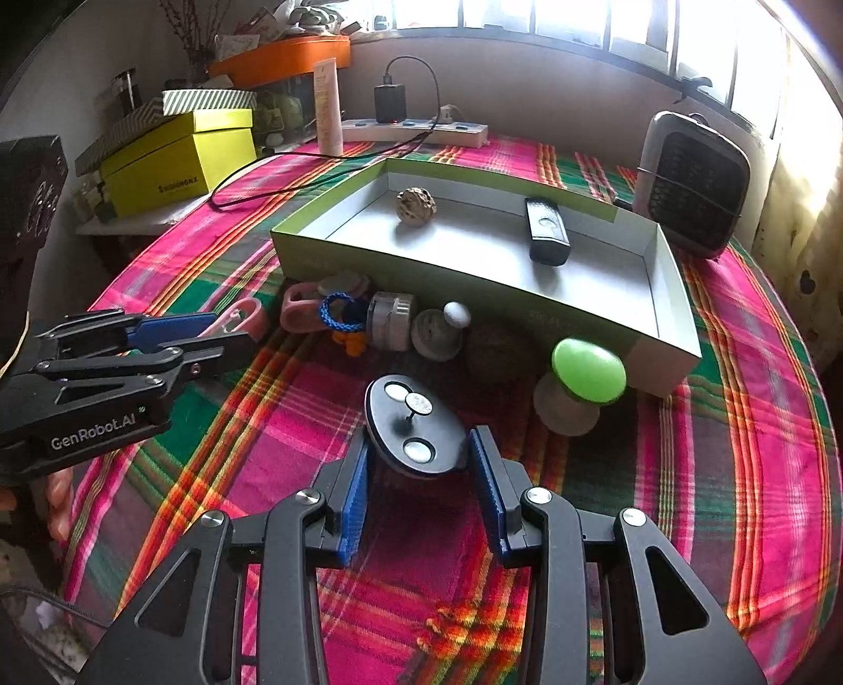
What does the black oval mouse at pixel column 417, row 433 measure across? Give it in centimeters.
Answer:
around 4.3 cm
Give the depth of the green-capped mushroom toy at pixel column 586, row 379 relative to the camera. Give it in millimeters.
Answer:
around 111 mm
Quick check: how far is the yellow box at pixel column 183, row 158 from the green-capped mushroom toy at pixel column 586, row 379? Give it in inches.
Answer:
around 20.2 in
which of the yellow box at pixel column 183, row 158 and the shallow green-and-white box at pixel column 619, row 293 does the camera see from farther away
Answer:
the yellow box
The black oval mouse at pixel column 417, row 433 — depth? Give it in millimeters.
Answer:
around 111 mm
